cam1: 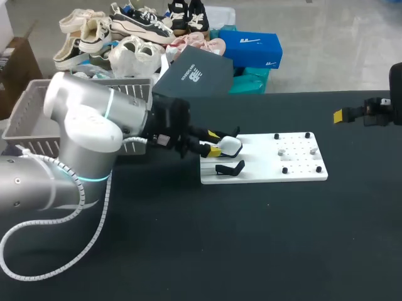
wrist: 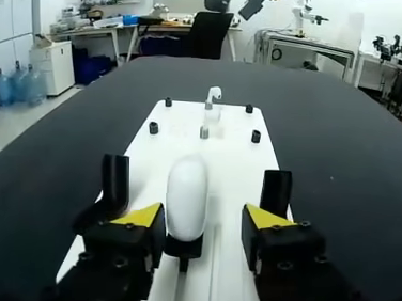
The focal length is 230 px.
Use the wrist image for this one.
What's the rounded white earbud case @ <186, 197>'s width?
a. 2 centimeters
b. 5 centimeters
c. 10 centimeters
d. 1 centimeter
a
